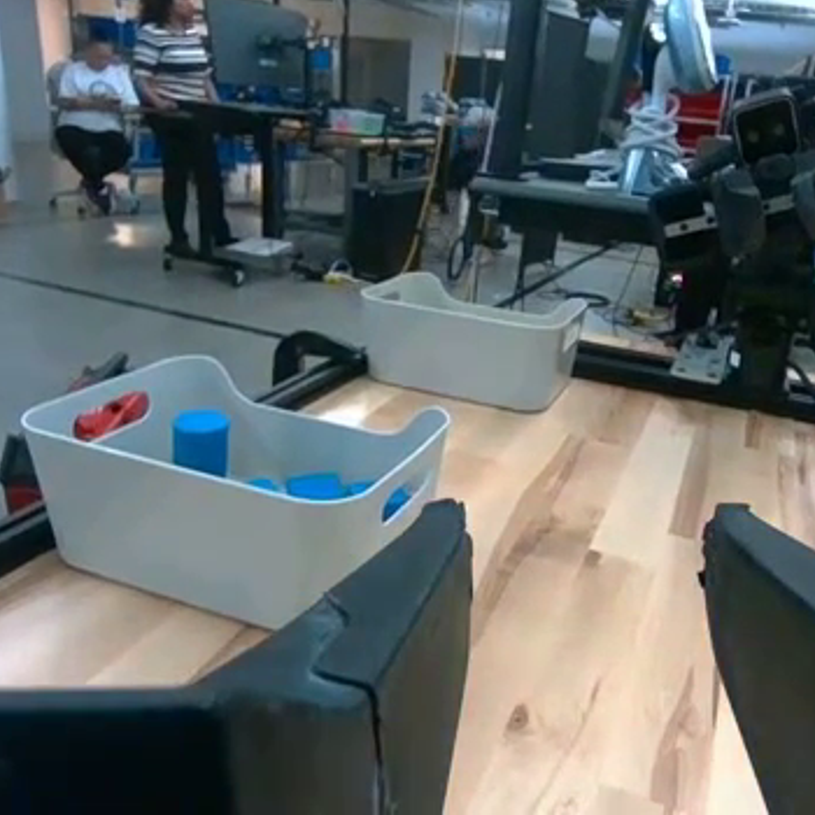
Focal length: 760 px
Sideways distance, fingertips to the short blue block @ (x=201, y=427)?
left: 195 mm
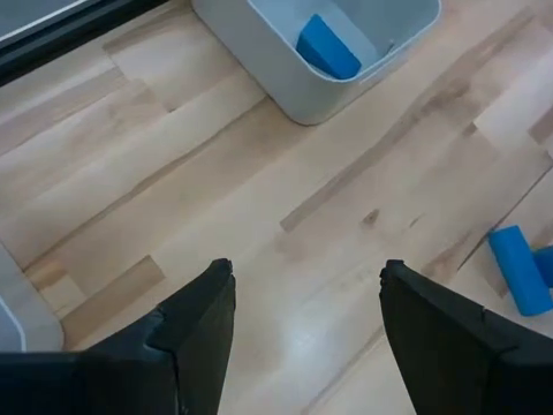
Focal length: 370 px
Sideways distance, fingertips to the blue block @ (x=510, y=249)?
right: 194 mm
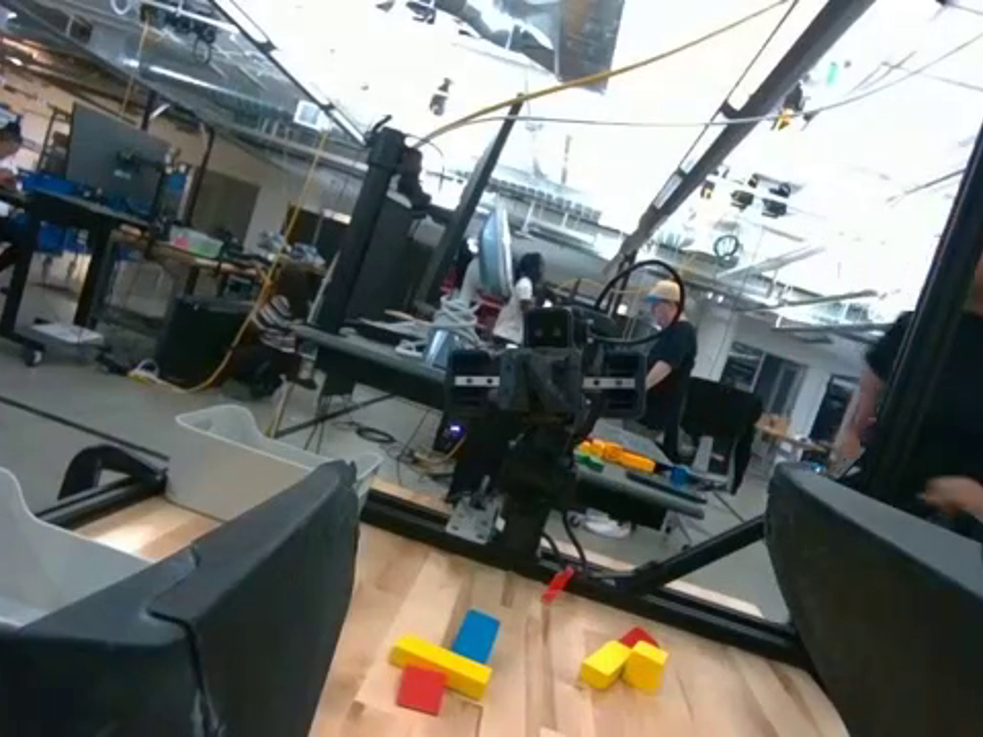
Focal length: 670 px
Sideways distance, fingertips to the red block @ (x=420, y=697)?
left: 70 mm
